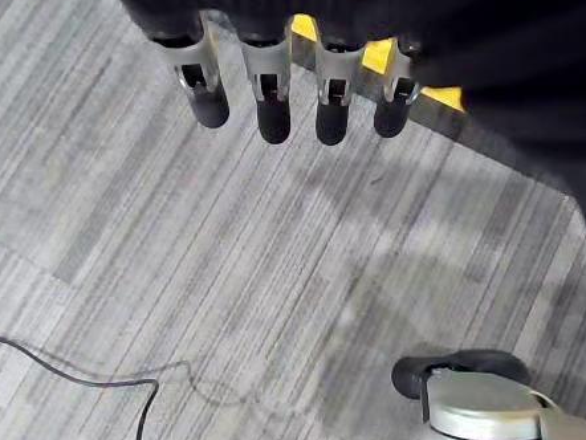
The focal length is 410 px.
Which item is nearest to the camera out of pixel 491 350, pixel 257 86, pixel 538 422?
pixel 257 86

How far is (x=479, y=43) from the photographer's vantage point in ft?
0.18

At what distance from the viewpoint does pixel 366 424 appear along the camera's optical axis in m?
0.56

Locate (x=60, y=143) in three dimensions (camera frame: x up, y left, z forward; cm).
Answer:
(11.9, 36.2, 66.1)

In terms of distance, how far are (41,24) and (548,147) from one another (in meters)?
0.84

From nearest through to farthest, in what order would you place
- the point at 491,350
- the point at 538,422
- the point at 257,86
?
the point at 257,86 < the point at 538,422 < the point at 491,350

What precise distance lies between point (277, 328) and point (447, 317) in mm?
237

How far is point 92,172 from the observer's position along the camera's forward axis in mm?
647

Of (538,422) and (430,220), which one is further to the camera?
(430,220)

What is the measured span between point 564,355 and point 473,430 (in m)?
0.34

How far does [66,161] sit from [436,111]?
1.860 feet

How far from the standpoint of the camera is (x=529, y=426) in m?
0.29

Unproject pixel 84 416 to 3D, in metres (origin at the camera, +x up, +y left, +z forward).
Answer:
(-0.270, 0.285, 0.583)

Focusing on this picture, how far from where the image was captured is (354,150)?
0.61m

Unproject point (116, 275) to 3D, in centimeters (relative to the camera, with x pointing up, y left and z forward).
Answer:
(-8.0, 25.7, 61.5)

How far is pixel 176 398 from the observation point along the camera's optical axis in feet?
1.90

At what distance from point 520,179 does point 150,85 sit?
583 mm

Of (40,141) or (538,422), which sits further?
(40,141)

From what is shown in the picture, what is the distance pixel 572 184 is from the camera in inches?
2.66

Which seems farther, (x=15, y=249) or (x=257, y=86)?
(x=15, y=249)

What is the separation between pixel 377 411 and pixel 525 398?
274mm

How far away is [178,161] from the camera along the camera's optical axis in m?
0.64

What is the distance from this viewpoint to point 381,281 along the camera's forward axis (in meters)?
0.58
